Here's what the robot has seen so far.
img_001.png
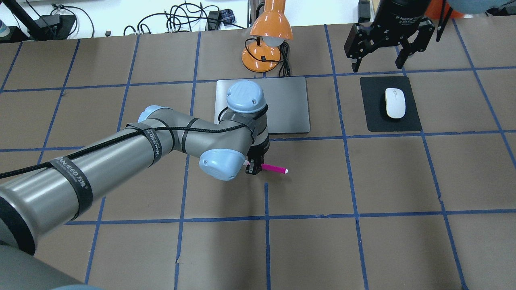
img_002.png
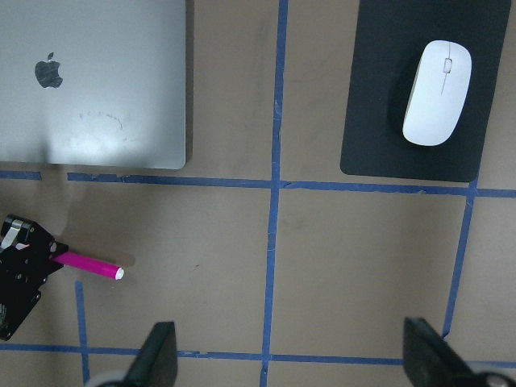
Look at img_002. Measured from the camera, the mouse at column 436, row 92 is 15.8 inches away.
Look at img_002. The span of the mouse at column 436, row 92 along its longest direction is 4.4 inches.
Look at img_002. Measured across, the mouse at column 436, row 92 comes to 2.4 inches.
